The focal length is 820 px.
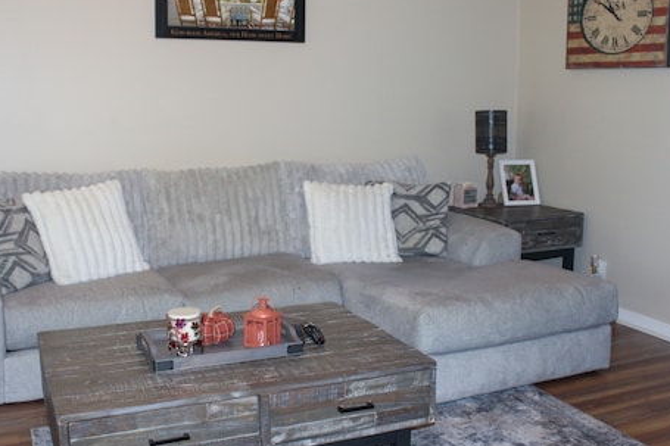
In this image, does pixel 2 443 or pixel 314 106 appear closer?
pixel 2 443

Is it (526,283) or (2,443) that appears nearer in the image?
(2,443)

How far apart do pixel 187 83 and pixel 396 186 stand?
4.07 feet

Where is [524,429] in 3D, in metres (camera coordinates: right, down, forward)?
(0.73, 0.79, 3.17)

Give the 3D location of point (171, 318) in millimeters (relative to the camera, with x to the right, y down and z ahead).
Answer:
(-510, 298, 2559)

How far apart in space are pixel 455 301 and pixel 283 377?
1.13 meters

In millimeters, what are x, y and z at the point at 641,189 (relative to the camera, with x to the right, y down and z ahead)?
(1632, -180, 4410)

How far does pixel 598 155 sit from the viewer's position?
15.3 feet

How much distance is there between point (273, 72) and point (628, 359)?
2.37 metres

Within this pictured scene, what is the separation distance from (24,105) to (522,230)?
269 centimetres

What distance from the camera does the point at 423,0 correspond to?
4.89m

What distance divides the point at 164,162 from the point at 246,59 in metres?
0.72

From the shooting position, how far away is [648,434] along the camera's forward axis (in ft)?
10.3

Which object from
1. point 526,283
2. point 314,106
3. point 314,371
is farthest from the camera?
point 314,106

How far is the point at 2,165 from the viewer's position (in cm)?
407

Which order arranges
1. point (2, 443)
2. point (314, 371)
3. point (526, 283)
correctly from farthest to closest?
point (526, 283)
point (2, 443)
point (314, 371)

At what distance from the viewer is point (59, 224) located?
3.61 m

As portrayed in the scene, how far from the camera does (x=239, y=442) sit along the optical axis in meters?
2.38

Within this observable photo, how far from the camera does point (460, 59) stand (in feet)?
16.6

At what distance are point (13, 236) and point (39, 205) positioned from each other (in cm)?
19

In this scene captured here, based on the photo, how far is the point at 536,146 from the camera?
516 cm

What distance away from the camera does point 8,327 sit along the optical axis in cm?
321

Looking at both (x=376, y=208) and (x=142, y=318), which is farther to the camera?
(x=376, y=208)
